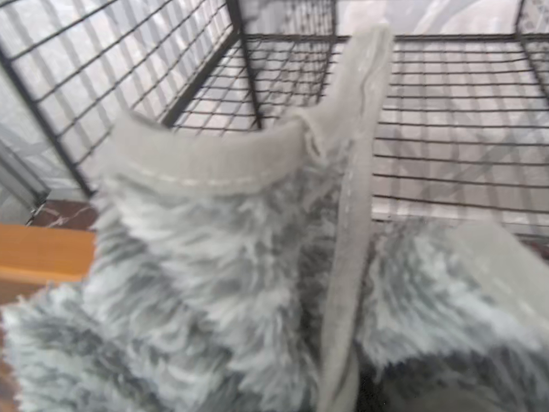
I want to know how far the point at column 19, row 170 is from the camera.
Approximately 60.7cm.
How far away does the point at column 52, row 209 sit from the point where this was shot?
60.9cm.
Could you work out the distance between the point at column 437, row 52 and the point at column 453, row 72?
About 2.6cm apart.
